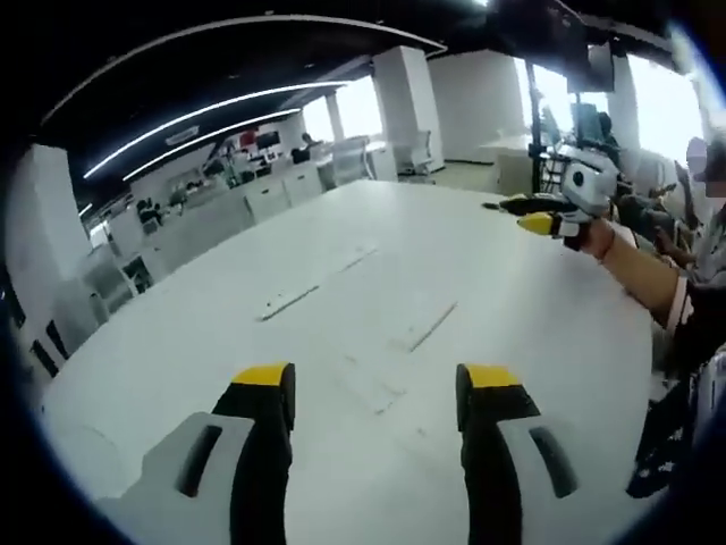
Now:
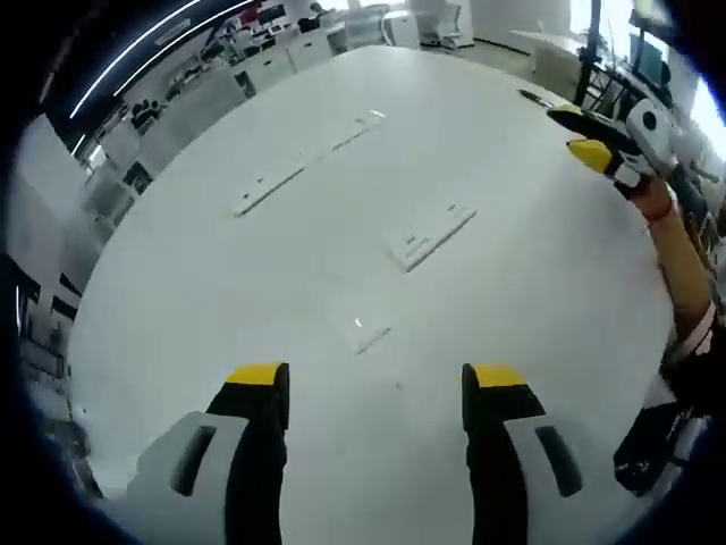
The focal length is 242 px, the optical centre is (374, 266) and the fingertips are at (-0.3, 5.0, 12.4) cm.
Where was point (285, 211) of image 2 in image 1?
[306, 318]
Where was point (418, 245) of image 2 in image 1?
[417, 331]
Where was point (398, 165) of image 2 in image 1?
[394, 279]
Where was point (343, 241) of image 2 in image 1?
[357, 336]
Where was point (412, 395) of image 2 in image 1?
[426, 440]
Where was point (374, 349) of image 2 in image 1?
[390, 409]
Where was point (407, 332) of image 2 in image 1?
[418, 394]
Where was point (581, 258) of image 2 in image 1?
[561, 319]
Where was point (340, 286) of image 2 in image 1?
[357, 367]
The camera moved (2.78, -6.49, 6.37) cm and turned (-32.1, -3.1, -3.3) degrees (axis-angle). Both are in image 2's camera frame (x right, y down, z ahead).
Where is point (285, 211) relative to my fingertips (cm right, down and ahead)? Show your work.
Same point in image 1: (306, 318)
Lens distortion: too large to triangulate
Depth ≈ 30.8 cm
Right of the camera ≈ -12.1 cm
Down from the camera ≈ -7.5 cm
From the fingertips = (right, down, depth) - fingertips = (-12.1, -7.5, 30.8) - (-0.3, 5.0, 12.4) = (-11.8, -12.5, 18.4) cm
Between the fingers? no
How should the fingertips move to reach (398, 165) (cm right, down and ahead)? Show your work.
Same point in image 1: (394, 279)
Lens distortion: too large to triangulate
Depth ≈ 30.7 cm
Right of the camera ≈ 3.3 cm
Down from the camera ≈ -13.8 cm
From the fingertips = (right, down, depth) - fingertips = (3.3, -13.8, 30.7) - (-0.3, 5.0, 12.4) = (3.6, -18.8, 18.3) cm
Between the fingers? no
